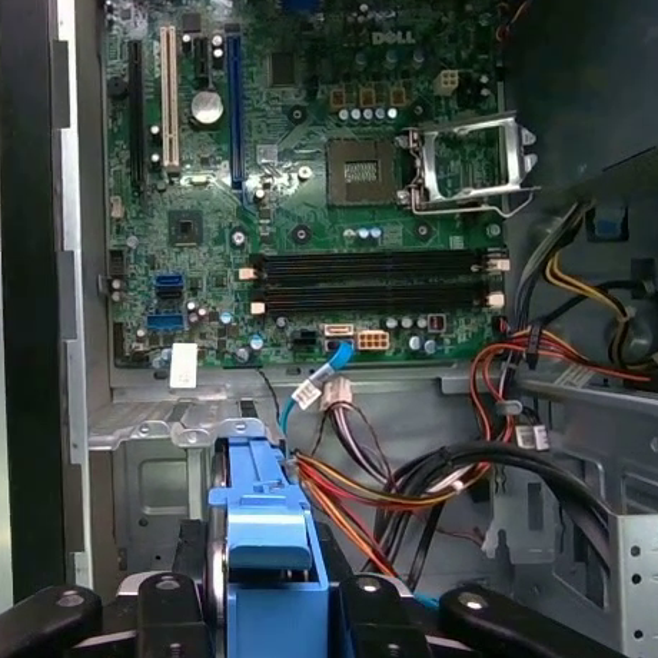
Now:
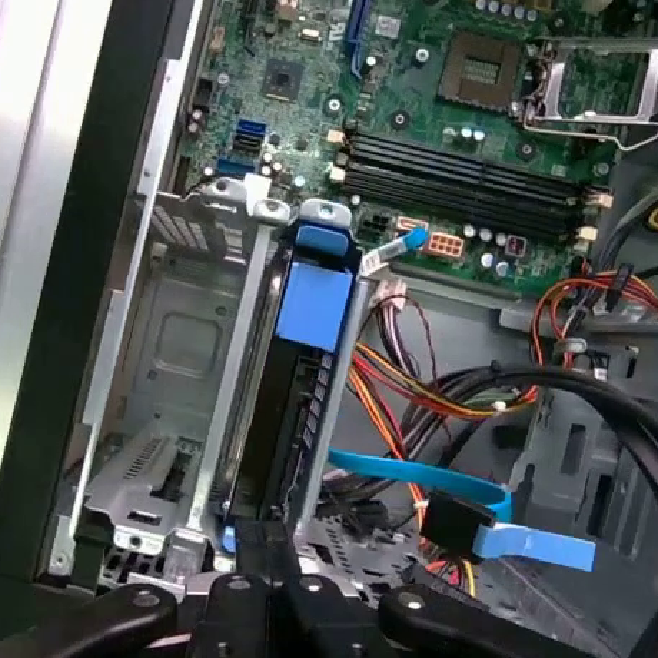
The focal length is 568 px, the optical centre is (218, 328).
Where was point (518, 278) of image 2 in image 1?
[448, 348]
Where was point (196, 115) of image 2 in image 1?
[116, 284]
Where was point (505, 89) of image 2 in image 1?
[388, 182]
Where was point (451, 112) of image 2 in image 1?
[345, 215]
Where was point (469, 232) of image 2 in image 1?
[391, 323]
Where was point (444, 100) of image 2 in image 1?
[336, 207]
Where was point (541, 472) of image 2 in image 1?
[512, 534]
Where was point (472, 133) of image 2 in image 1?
[369, 232]
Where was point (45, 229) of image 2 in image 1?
hidden
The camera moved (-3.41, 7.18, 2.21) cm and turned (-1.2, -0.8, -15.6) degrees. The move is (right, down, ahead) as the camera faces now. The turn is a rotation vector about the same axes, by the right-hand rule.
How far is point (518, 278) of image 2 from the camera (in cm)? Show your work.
Match in image 1: (448, 348)
Lens distortion: small
With the camera's turn undone = (448, 348) rotated by (1.2, 0.8, 15.6) degrees = (444, 399)
Shift in y = 399 - 278 = 121 px
Pixels from centre = 399 - 328 = 71 px
Depth = (focal length · move down - pixels from centre · move ahead) / shift = (568 · 7.18 - 71 · 2.21) / 121 = (4078.24 - 156.91) / 121 = 3921.33 / 121 = 32.4 cm
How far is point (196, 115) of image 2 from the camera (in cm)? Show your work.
Match in image 1: (116, 284)
Lens distortion: small
With the camera's turn undone = (116, 284) rotated by (1.2, 0.8, 15.6) degrees = (141, 248)
Shift in y = 248 - 115 = 133 px
Pixels from centre = 248 - 328 = -80 px
Depth = (focal length · move down - pixels from centre · move ahead) / shift = (568 · 7.18 - (-80) · 2.21) / 133 = (4078.24 - (-176.8)) / 133 = 4255.04 / 133 = 32.0 cm
